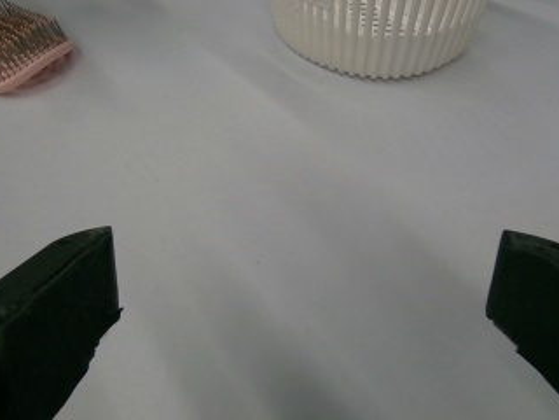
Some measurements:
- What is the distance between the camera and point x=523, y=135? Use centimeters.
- approx. 21.5 centimeters
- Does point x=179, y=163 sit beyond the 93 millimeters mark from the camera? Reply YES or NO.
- YES
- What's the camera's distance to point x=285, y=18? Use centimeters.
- approx. 25.9 centimeters
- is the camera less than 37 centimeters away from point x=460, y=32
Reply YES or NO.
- YES
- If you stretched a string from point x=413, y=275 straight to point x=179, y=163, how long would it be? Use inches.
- approx. 5.4 inches
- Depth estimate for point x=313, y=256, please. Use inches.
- approx. 7.0 inches
